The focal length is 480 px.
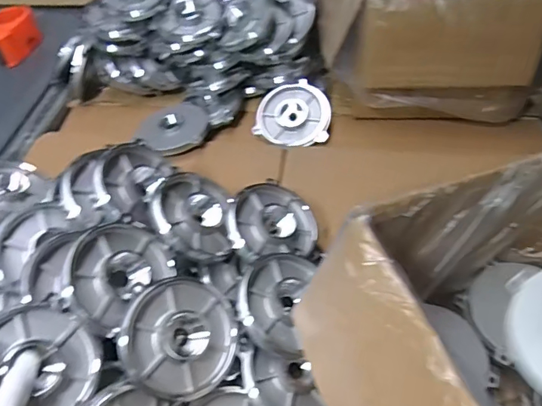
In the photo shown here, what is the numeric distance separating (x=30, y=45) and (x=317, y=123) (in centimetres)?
64.0

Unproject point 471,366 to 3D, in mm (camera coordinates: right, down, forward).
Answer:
(201, 164, 480)

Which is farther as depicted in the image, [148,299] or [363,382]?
[148,299]

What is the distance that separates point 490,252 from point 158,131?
51.2 cm

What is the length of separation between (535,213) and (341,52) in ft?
1.253

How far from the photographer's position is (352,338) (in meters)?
0.365

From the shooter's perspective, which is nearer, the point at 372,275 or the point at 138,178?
the point at 372,275

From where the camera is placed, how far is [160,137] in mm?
759

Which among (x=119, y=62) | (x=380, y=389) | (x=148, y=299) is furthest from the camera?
(x=119, y=62)

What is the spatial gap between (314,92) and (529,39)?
317mm

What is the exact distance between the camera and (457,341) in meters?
0.487

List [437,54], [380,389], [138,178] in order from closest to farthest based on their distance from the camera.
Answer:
[380,389] → [138,178] → [437,54]

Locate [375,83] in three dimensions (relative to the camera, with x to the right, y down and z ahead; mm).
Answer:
(156, -179, 715)

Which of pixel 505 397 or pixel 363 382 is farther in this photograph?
pixel 505 397

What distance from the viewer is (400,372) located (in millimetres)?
320

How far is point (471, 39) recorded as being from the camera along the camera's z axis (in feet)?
2.176

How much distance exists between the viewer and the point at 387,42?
0.669 meters

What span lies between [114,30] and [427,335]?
0.726 m

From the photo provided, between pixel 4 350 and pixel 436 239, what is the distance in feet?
1.285

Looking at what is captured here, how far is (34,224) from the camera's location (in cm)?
50.6

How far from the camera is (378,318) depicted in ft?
1.121

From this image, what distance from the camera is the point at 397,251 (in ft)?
1.443

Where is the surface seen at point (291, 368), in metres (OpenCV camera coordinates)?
(0.021, 0.169, 0.489)
